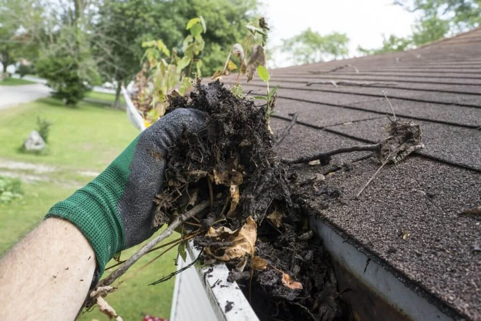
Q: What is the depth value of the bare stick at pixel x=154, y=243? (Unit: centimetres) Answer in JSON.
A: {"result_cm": 42}
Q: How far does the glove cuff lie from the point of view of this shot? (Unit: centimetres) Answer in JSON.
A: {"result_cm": 43}
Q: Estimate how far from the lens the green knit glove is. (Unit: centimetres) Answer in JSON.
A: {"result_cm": 44}
